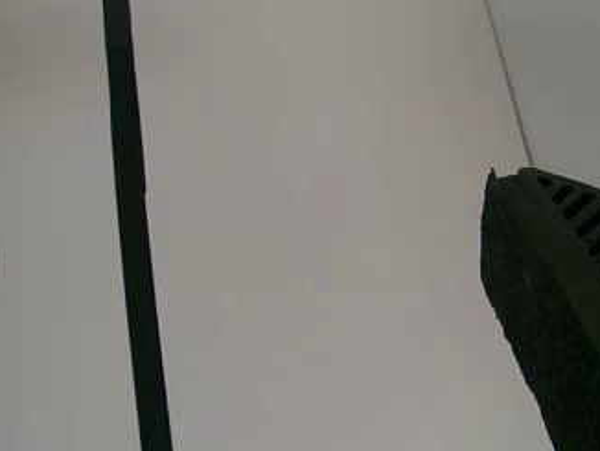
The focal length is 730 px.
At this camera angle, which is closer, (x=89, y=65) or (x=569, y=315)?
(x=569, y=315)

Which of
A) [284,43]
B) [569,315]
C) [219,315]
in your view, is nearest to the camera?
[569,315]

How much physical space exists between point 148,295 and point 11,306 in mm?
79

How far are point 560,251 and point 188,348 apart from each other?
1.244ft

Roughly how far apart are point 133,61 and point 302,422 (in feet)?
0.861

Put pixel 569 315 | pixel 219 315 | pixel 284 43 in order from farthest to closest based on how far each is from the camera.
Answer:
pixel 284 43
pixel 219 315
pixel 569 315

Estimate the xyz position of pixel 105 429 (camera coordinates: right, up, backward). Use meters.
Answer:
(-0.111, -0.115, -0.423)

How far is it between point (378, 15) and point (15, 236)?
32.0 centimetres

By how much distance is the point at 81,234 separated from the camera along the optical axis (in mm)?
448

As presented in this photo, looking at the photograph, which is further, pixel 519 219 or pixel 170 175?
pixel 170 175

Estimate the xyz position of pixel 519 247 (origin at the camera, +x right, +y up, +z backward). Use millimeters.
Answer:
(30, -3, -100)

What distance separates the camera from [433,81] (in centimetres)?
56.6

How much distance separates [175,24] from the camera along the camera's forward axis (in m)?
0.508

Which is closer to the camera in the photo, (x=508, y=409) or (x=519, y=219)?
(x=519, y=219)

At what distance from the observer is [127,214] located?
18.14 inches

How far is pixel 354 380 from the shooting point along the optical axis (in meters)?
0.478

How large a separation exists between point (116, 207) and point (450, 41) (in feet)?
0.993

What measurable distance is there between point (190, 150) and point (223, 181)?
31 millimetres

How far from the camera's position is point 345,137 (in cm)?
52.7

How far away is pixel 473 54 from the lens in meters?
0.587

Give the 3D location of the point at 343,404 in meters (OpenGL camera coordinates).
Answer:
(0.027, -0.111, -0.472)

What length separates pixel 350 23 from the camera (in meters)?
0.556

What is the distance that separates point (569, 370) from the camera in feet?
0.281
